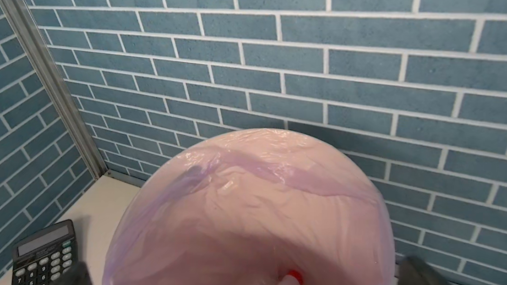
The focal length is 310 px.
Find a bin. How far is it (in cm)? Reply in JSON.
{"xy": [250, 143], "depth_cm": 41.8}
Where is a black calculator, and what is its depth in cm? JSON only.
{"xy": [42, 266], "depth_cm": 61.4}
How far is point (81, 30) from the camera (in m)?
0.611
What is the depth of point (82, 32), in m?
0.612
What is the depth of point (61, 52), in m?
0.681
